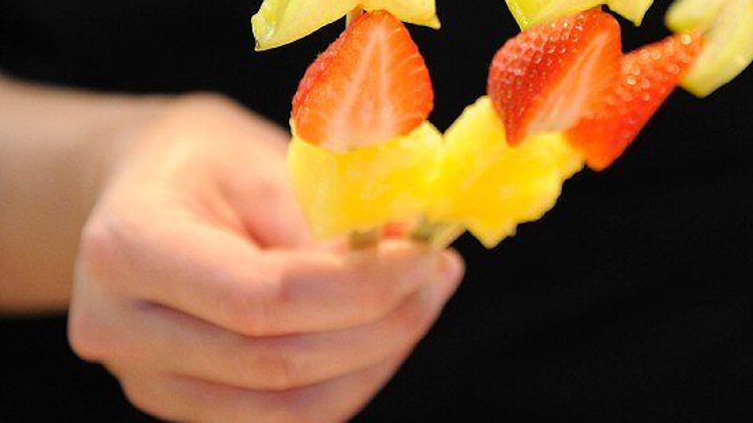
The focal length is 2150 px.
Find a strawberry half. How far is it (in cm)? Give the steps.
Position in the image: (363, 88)
Edges: (303, 139), (414, 44)
Span in pixels = sqrt((414 - 303)^2 + (139 - 44)^2) = 146 px
Real span: about 3.1 cm
Distance = focal length * real span / span in pixels = 2150 * 3.1 / 146 = 45.7 cm
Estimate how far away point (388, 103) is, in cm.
45.7
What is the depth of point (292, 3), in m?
0.434
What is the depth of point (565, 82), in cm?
46.8
